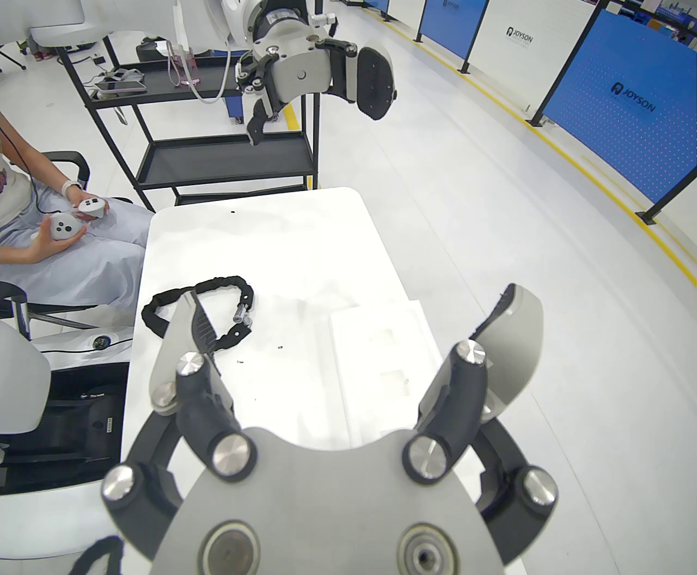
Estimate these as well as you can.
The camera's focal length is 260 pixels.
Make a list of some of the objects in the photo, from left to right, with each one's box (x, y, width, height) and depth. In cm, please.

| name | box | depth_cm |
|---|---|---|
| black utility cart | [58, 37, 262, 174] | 109.0 |
| black chain lock | [141, 276, 113, 75] | 52.7 |
| blue plastic bin | [213, 50, 32, 69] | 183.9 |
| blue partition panel | [420, 0, 66, 59] | 274.6 |
| white partition panel | [469, 0, 125, 109] | 223.4 |

